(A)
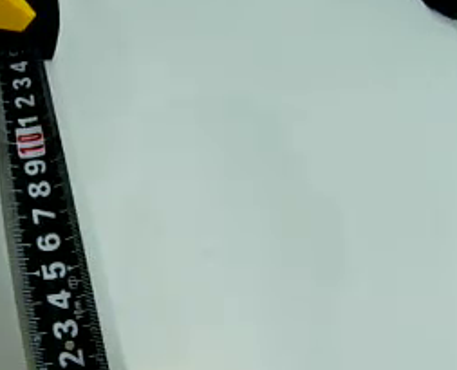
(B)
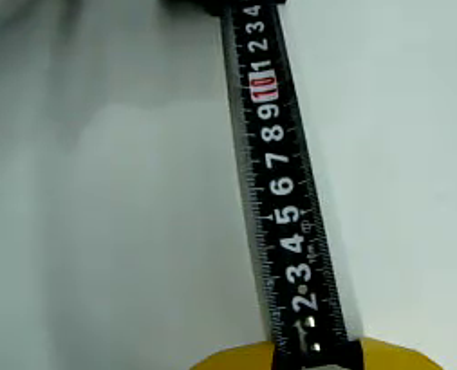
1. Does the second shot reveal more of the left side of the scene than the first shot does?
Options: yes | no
yes
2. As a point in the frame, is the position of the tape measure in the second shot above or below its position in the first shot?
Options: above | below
above
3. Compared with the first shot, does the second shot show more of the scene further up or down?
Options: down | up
down
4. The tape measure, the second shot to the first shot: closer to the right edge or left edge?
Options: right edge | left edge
left edge
